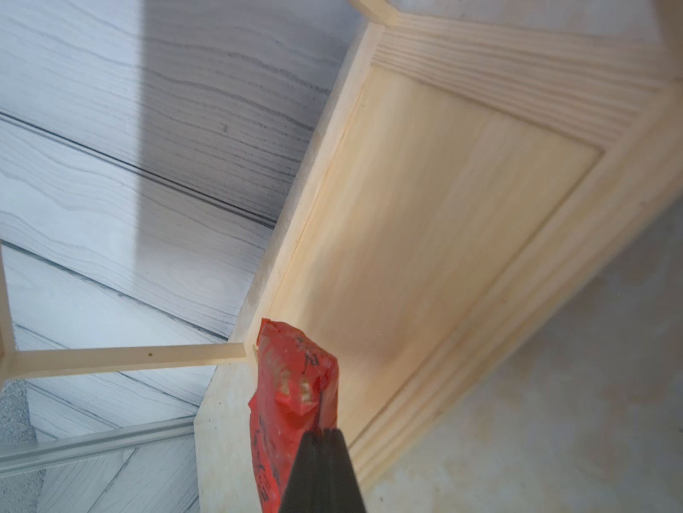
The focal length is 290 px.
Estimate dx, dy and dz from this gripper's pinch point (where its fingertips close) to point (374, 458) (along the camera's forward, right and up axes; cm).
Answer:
(6.0, 2.3, -4.6)

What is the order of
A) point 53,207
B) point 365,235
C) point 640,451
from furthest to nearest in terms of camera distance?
1. point 53,207
2. point 365,235
3. point 640,451

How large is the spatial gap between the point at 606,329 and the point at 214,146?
303 millimetres

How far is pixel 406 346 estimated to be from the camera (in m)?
0.144

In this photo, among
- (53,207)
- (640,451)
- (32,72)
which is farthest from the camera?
(53,207)

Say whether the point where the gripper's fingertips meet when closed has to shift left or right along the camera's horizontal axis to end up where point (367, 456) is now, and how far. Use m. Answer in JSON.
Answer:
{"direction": "right", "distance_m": 0.020}

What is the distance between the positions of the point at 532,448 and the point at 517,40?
0.492 ft

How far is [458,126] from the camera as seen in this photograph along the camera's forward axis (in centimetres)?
13.7

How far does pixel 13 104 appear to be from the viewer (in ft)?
0.673

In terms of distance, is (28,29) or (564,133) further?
(28,29)

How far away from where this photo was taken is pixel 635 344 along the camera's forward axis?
100 millimetres

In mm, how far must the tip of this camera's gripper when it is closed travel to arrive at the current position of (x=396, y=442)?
68

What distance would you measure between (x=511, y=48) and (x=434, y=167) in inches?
1.88

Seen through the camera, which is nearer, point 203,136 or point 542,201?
point 542,201

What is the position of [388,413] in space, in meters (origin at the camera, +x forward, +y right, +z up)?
(0.147, 0.024, -0.076)

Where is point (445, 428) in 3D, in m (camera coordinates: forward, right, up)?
(0.145, 0.053, -0.082)

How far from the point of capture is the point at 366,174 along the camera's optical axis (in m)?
0.184

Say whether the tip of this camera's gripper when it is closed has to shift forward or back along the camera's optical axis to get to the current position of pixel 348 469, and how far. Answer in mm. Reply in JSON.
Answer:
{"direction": "back", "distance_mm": 22}

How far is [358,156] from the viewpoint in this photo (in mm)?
191

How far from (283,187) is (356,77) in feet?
0.527

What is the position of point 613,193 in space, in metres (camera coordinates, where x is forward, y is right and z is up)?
(0.092, 0.080, 0.017)

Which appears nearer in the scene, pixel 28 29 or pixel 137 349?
pixel 28 29

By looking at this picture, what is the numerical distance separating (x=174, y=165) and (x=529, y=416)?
1.043 feet

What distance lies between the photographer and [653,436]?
0.307 feet

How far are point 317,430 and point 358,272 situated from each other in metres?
0.105

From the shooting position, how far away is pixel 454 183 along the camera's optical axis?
13.5 centimetres

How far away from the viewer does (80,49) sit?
203 millimetres
